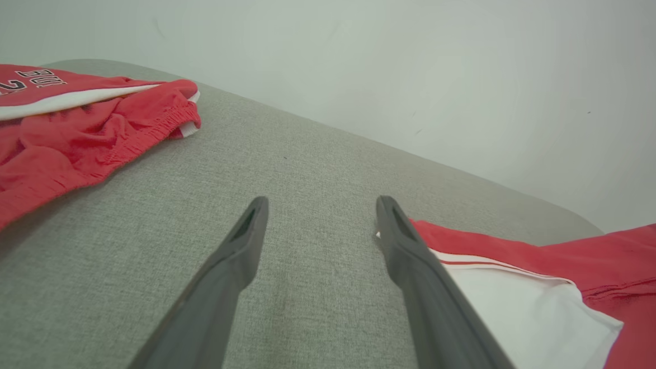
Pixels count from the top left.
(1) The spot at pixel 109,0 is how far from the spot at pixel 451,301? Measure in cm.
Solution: Approximately 66.0 centimeters
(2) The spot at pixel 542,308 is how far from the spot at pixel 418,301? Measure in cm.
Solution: Approximately 20.9 centimeters
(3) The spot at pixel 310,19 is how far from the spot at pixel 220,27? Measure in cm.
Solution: Approximately 16.7 centimeters
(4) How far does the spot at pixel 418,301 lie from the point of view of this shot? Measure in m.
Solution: Approximately 0.069 meters
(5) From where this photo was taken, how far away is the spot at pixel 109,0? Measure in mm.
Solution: Approximately 439 millimeters
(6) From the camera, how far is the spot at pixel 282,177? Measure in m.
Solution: Approximately 0.247 meters
